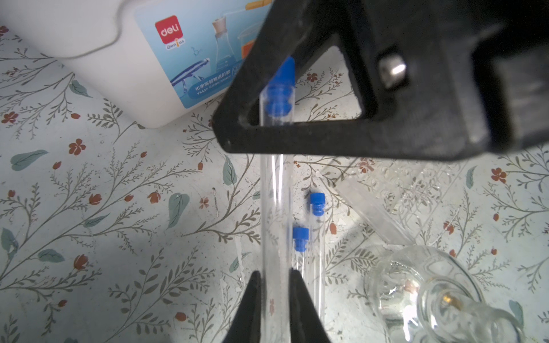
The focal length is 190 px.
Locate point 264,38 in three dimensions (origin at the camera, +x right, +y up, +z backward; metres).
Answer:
(-0.003, 0.040, -0.062)

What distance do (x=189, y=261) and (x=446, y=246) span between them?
10.23 inches

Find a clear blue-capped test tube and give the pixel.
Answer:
(276, 193)

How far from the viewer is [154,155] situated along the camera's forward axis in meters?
0.206

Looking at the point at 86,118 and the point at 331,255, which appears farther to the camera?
the point at 86,118

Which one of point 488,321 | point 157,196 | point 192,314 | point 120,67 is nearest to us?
point 488,321

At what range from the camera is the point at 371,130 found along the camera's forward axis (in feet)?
0.176

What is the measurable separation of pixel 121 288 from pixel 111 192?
0.279 feet

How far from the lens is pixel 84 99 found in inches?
8.62

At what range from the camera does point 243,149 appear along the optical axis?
0.249 feet

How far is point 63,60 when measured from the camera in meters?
0.115

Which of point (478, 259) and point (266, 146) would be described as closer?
point (266, 146)

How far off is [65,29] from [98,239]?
0.160 meters

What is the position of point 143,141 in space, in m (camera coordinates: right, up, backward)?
(-0.144, 0.030, -0.210)

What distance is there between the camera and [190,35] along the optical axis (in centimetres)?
14.5

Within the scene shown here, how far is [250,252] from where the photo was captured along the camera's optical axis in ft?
0.609

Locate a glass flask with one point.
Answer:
[430,282]

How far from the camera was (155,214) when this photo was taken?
18.9cm

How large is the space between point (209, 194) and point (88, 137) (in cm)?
14.4
